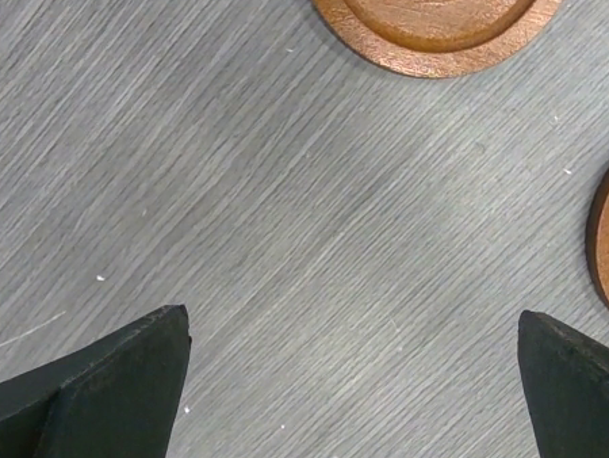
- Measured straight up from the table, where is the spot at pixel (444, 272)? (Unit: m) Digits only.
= 0.000
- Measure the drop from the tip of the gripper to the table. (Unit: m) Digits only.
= 0.110
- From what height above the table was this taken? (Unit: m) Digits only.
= 0.250
